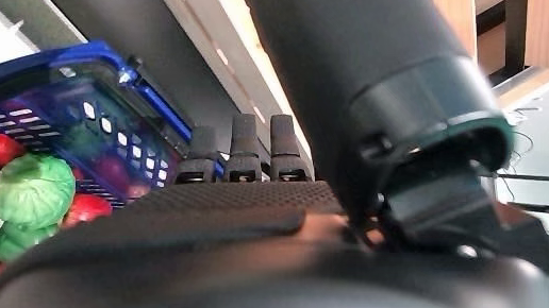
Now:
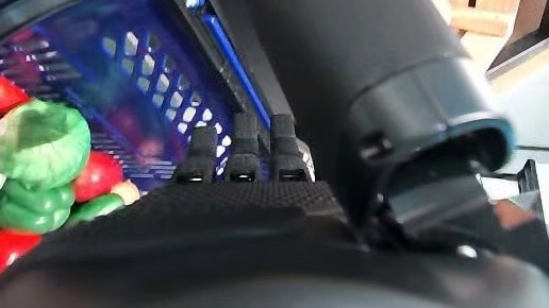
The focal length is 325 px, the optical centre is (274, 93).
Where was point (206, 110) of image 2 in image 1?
[162, 161]
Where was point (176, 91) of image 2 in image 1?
[133, 145]
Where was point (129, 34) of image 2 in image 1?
[85, 104]
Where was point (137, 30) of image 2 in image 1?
[91, 100]
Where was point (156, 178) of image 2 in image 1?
hidden
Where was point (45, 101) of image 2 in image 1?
[35, 154]
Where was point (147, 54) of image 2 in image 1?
[103, 118]
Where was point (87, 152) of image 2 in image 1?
[70, 196]
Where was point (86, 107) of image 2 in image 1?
[71, 158]
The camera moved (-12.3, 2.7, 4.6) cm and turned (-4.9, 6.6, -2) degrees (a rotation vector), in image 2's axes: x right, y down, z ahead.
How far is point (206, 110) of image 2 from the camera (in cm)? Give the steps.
Same point in image 1: (162, 161)
Lens distortion: small
With the camera's turn undone = (162, 161) rotated by (4.9, -6.6, 2) degrees = (118, 130)
Parallax in x = 118 − 206 = -88 px
Pixels from centre = 118 − 274 = -156 px
Depth = (focal length × move right − pixels from centre × move ahead) ÷ parallax = (325 × (-12.3) − (-156) × 4.6) ÷ (-88) = (-3997.5 − (-717.6)) ÷ (-88) = -3279.9 ÷ (-88) = 37.3 cm
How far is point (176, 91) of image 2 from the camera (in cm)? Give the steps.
Same point in image 1: (133, 145)
Lens distortion: small
With the camera's turn undone = (133, 145) rotated by (4.9, -6.6, 2) degrees = (86, 113)
Parallax in x = 86 − 176 = -90 px
Pixels from centre = 86 − 274 = -188 px
Depth = (focal length × move right − pixels from centre × move ahead) ÷ parallax = (325 × (-12.3) − (-188) × 4.6) ÷ (-90) = (-3997.5 − (-864.8)) ÷ (-90) = -3132.7 ÷ (-90) = 34.8 cm
